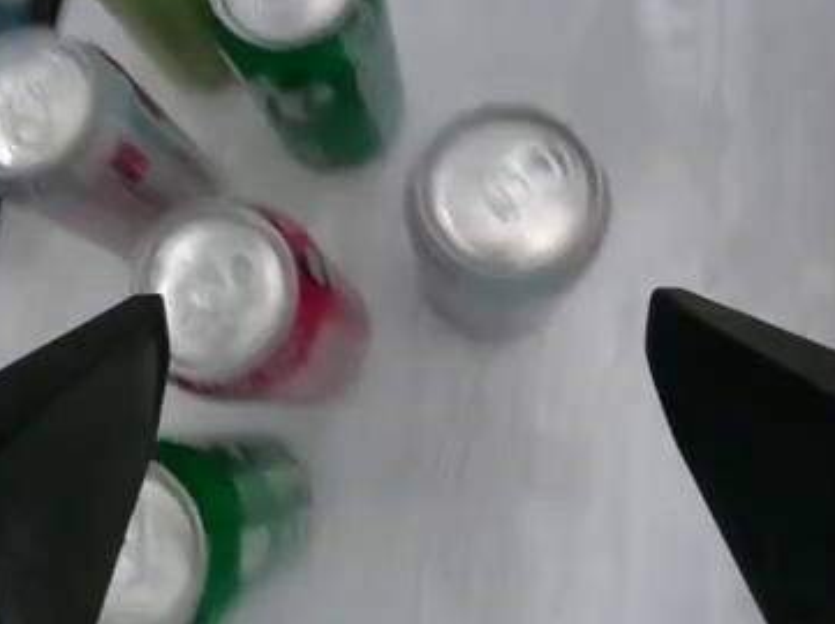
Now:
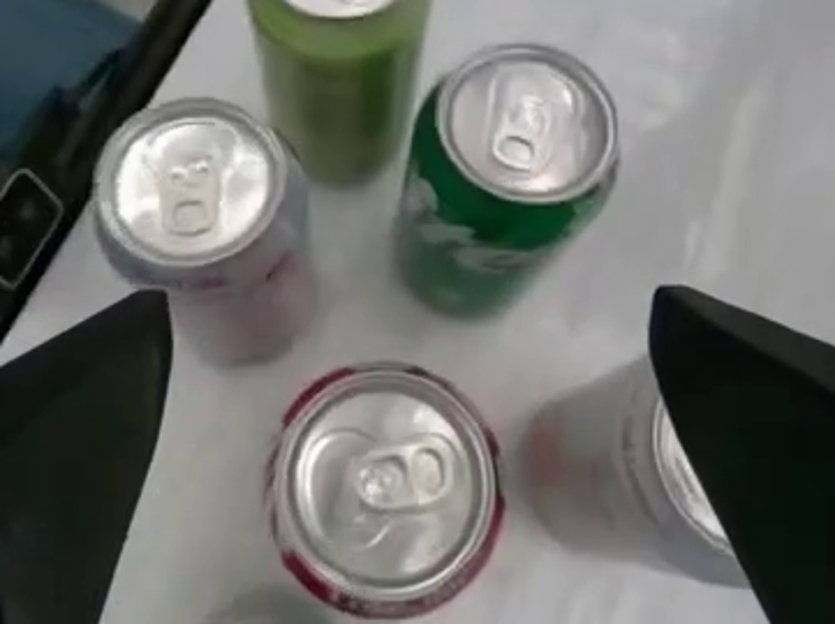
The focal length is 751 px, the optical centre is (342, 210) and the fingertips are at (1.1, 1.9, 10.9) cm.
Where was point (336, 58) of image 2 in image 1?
out of view
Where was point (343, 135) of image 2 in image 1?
[197, 42]
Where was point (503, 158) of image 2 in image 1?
[273, 12]
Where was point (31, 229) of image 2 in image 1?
out of view
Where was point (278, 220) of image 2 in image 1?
[102, 117]
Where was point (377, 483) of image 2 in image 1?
[207, 292]
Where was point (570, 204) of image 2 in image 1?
[338, 33]
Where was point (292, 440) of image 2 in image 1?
[139, 277]
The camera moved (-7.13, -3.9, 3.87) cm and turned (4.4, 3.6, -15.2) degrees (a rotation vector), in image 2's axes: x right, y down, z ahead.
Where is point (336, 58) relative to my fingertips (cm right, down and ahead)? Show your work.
In image 1: out of view, so can't triangulate
Depth ≈ 25.2 cm
Right of the camera = (x - centre x) · depth / focal length = (336 - 342) · 25.2 / 751 = -0.2 cm
Down from the camera = (y - centre y) · depth / focal length = (58 - 210) · 25.2 / 751 = -5.1 cm
Offset = (right, down, depth) - fingertips = (-0.2, -5.1, 25.2) - (1.1, 1.9, 10.9) = (-1.3, -7.0, 14.3) cm
If I closed now, would that point be between the fingertips? no
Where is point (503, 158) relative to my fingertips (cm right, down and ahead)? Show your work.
In image 1: (273, 12)
Lens distortion: small
Corrected for the turn = (273, 12) rotated by (-4.4, -3.6, 15.2) degrees = (274, 54)
Parallax in x = 274 - 503 = -229 px
Pixels from centre = 274 - 342 = -68 px
Depth = (focal length · move right - pixels from centre · move ahead) / parallax = (751 · (-7.13) - (-68) · 3.87) / (-229) = (-5354.63 - (-263.16)) / (-229) = -5091.47 / (-229) = 22.2 cm
Right of the camera = (x - centre x) · depth / focal length = (503 - 342) · 22.2 / 751 = 4.8 cm
Down from the camera = (y - centre y) · depth / focal length = (158 - 210) · 22.2 / 751 = -1.5 cm
Offset = (right, down, depth) - fingertips = (4.8, -1.5, 22.2) - (1.1, 1.9, 10.9) = (3.7, -3.4, 11.3) cm
If I closed now, would that point be between the fingertips? no
